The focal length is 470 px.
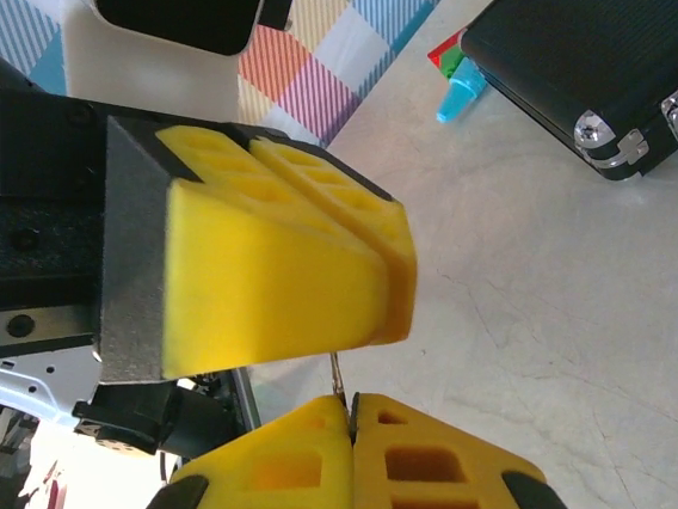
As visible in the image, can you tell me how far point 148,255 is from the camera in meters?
0.082

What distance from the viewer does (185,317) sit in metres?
0.077

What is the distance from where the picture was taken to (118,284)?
0.093 metres

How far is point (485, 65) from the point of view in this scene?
1.203ft

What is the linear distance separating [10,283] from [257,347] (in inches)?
2.88

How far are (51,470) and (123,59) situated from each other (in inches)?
35.82

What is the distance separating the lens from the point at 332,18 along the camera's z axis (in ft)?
2.162

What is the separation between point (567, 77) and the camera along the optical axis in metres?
0.285

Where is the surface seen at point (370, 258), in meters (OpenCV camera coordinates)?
(0.005, 0.001, 0.075)

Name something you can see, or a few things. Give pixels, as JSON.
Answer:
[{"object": "key", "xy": [337, 379]}]

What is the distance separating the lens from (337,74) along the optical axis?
2.285 ft

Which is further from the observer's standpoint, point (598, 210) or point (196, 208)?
point (598, 210)

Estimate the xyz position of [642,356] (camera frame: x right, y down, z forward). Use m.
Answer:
(0.160, 0.054, 0.243)

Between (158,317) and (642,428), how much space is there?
0.807 feet

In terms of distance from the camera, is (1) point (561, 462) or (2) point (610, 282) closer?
(1) point (561, 462)

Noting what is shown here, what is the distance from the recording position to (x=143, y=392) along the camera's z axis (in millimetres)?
421

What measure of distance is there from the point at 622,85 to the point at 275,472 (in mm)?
275

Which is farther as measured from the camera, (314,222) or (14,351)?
(14,351)
